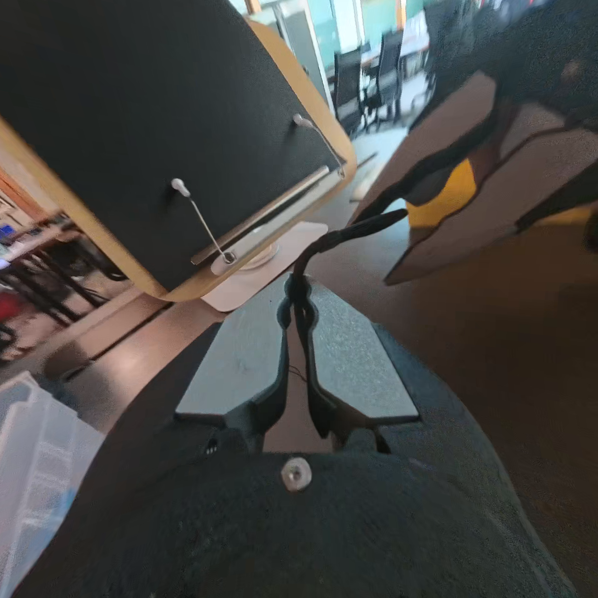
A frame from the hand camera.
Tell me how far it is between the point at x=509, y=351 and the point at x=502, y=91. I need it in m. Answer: roughly 0.167 m
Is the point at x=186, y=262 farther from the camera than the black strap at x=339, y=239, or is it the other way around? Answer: the point at x=186, y=262
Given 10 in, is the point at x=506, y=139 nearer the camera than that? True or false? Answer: true
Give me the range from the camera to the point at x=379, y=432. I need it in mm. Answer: roughly 61 mm
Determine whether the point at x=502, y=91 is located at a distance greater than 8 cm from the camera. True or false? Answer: true
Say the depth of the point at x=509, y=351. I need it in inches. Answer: roughly 7.4 in
